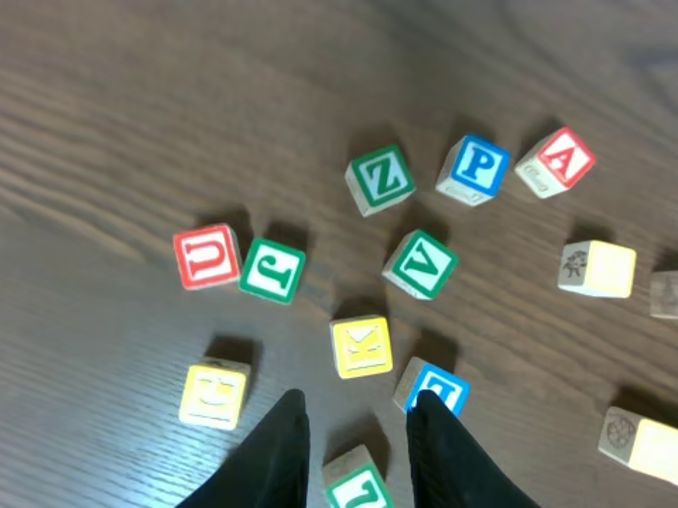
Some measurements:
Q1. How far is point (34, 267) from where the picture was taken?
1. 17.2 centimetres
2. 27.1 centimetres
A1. 2

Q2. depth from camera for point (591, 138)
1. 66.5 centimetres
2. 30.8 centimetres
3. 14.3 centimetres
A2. 2

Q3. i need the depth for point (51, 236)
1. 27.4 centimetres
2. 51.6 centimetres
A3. 1

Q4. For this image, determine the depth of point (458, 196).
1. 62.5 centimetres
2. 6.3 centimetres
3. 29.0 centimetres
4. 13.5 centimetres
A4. 3

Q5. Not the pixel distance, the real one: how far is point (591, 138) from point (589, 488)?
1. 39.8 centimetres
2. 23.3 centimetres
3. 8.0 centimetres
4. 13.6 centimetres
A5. 2

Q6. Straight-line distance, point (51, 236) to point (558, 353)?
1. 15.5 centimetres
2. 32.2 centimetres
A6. 2

